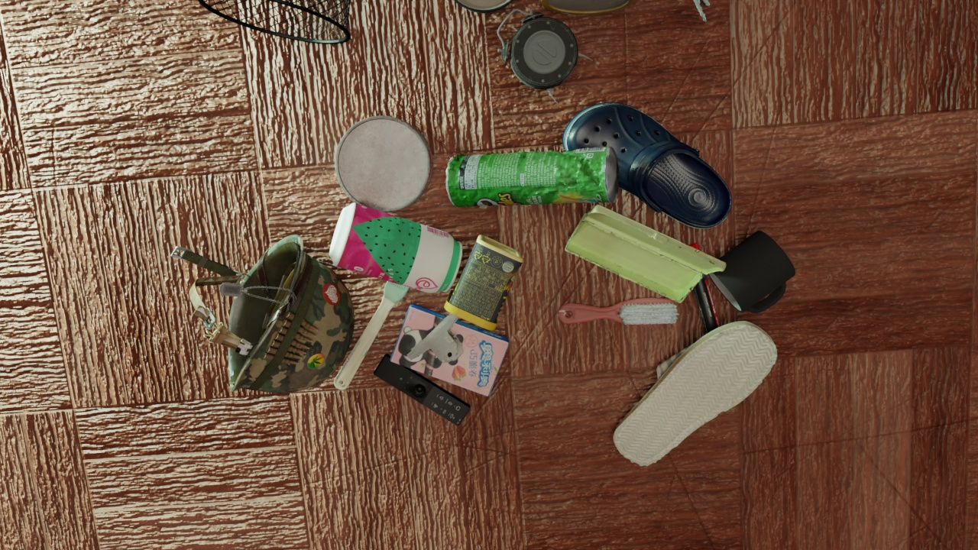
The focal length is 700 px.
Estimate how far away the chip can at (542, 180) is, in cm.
91.8
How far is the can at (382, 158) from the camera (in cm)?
96.9
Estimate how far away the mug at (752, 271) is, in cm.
97.4
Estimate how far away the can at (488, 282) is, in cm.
95.0
